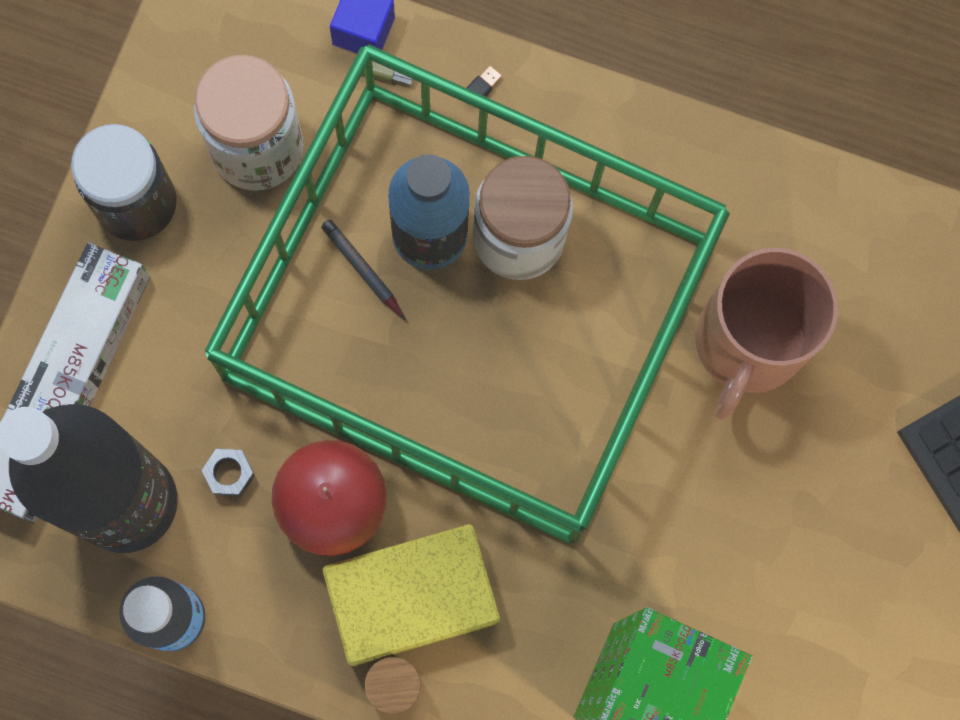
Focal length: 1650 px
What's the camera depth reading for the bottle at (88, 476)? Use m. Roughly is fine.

Close to 1.0 meters.

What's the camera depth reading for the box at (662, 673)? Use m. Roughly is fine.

Close to 1.0 meters.

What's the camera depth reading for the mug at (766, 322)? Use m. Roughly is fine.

Close to 1.2 meters.

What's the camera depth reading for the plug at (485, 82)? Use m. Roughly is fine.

Close to 1.3 meters.

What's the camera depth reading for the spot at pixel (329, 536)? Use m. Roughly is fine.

Close to 1.1 meters.

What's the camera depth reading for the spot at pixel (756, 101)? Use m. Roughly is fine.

Close to 2.2 meters.

